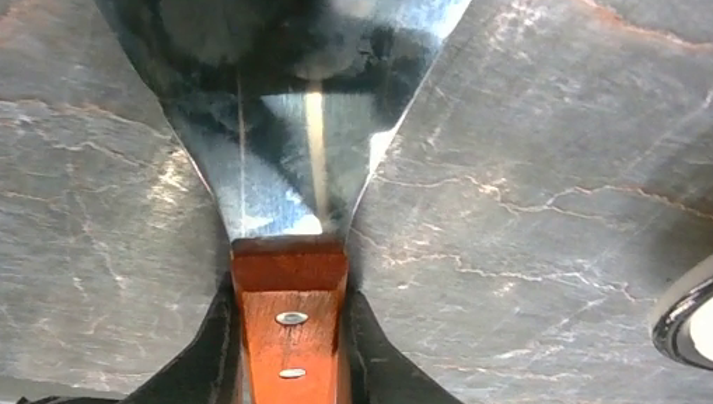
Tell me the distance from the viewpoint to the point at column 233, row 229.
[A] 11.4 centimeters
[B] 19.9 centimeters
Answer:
A
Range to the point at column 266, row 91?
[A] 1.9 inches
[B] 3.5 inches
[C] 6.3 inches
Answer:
B
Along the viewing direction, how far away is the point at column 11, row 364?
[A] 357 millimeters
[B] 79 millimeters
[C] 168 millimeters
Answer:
C
